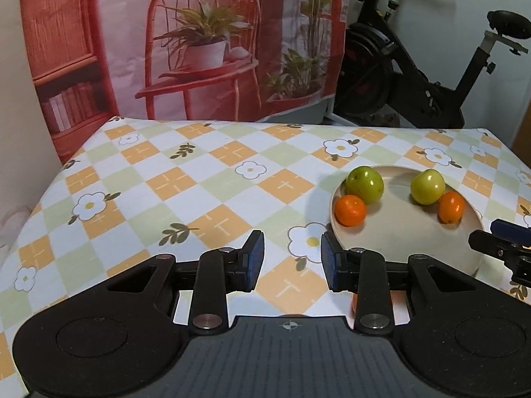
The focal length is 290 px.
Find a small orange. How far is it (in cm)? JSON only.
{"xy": [350, 209], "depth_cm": 30.4}
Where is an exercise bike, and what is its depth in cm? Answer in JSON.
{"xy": [369, 84], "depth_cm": 134.3}
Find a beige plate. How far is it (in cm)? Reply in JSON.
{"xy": [399, 228], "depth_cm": 31.7}
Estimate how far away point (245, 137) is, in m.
0.47
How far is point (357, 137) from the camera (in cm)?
49.9
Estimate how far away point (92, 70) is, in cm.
56.9
